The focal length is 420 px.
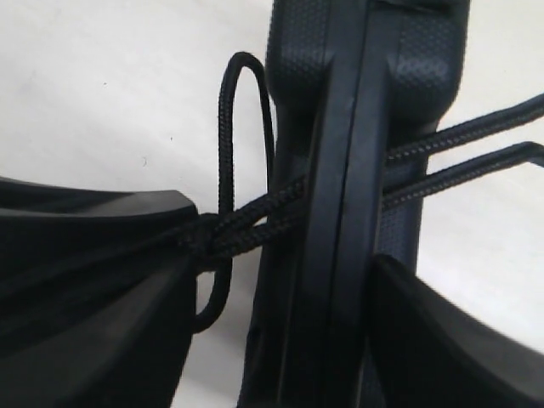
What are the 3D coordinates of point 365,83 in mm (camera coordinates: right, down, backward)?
(25, -27, -110)

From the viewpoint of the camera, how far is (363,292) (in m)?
0.11

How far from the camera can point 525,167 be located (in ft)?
1.06

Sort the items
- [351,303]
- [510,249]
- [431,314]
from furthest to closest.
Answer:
[510,249] > [351,303] > [431,314]

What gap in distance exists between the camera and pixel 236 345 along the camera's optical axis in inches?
10.72

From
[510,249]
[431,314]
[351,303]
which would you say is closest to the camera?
[431,314]

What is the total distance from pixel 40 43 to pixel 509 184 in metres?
0.39

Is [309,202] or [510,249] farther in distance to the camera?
[510,249]

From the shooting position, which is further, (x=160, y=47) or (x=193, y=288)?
(x=160, y=47)

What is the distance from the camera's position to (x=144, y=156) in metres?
0.33

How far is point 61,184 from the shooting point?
333 millimetres

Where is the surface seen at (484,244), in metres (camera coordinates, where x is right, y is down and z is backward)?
(0.163, 0.044, -0.322)

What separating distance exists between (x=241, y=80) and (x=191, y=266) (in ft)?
0.81

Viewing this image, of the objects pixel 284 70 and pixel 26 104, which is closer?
pixel 284 70

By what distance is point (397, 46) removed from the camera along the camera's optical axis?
112 mm

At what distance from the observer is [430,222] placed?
324 mm

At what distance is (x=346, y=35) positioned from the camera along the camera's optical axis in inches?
4.43

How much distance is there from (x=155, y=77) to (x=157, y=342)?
28.6 centimetres

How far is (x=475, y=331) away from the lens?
0.256 feet

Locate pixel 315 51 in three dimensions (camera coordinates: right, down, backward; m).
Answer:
(0.012, -0.036, -0.113)

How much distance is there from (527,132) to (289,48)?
286 mm

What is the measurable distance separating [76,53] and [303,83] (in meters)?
0.29

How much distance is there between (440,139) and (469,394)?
0.08 m
